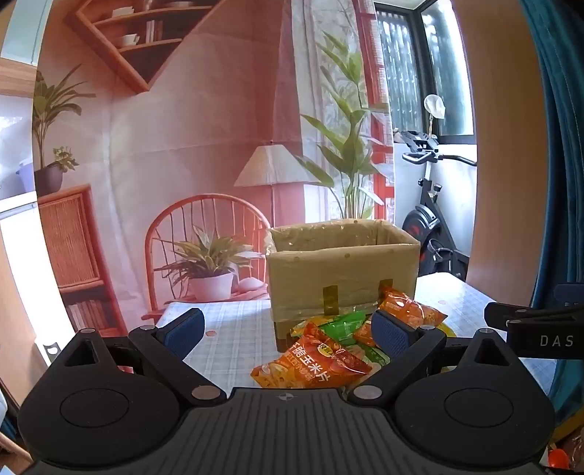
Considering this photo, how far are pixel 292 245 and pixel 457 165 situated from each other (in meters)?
1.45

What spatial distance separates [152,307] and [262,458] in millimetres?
865

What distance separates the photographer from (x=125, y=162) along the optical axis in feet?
2.10

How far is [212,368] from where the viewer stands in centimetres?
48.9

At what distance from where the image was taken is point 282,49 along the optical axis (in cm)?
72.4

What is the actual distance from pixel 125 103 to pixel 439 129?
210.1cm

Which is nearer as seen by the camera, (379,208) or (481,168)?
(481,168)

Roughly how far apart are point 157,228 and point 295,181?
0.44 meters

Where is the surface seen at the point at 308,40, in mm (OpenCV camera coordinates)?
(58, -664, 746)

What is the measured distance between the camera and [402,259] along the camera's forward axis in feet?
1.62

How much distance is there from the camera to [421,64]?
1.74 metres

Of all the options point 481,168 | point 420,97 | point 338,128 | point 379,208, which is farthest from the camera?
point 420,97

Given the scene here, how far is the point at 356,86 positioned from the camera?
2.778 ft

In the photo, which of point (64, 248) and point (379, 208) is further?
point (379, 208)

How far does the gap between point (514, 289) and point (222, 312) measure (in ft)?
2.71

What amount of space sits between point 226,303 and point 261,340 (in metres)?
0.22

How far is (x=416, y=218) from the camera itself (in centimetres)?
166.0

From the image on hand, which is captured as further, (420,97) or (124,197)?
(420,97)

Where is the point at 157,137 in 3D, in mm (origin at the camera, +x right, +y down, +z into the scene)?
(-373, -280, 659)

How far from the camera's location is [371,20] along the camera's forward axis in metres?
0.81

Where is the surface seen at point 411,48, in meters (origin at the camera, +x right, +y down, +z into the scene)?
(1.020, -1.615, 1.749)

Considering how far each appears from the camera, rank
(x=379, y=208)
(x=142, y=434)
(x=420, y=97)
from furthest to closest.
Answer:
(x=420, y=97)
(x=379, y=208)
(x=142, y=434)

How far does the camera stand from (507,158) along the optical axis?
553 millimetres
